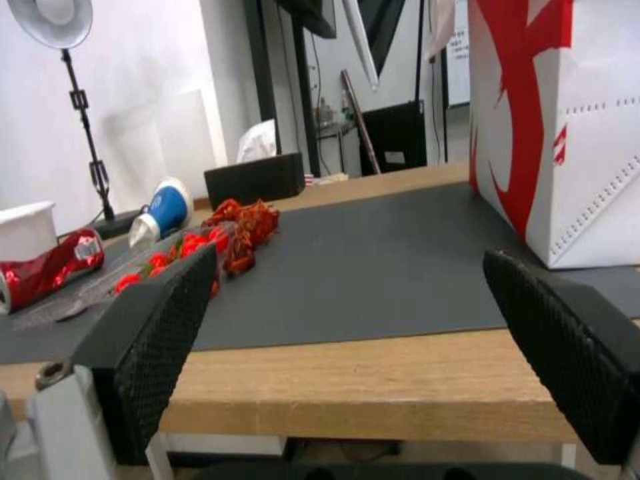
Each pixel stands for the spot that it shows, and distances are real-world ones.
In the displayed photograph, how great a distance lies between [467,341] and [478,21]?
12.28 inches

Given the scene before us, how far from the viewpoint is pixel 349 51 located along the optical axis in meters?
2.656

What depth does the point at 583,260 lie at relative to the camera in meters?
0.255

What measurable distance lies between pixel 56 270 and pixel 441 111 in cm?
262.9

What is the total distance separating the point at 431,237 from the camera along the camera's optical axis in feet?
1.265

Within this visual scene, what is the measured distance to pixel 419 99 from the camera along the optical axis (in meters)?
2.614

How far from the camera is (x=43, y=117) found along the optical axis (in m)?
1.001

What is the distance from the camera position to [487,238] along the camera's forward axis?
348 mm

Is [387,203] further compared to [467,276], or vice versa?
[387,203]

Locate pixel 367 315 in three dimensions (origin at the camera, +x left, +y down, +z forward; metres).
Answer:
(-0.038, 0.047, 0.269)

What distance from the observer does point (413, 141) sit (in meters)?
2.631

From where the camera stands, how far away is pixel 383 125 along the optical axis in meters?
2.729

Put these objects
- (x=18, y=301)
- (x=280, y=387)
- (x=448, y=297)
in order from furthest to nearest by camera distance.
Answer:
(x=18, y=301) > (x=448, y=297) > (x=280, y=387)

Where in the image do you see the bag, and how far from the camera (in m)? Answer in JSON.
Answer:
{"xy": [567, 119], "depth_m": 0.239}

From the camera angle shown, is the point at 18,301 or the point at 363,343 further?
the point at 18,301

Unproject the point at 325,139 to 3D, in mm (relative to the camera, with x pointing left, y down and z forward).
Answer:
(-21, -442, 1900)

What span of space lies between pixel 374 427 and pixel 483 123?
0.336 meters

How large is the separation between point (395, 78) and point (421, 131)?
39.4 centimetres
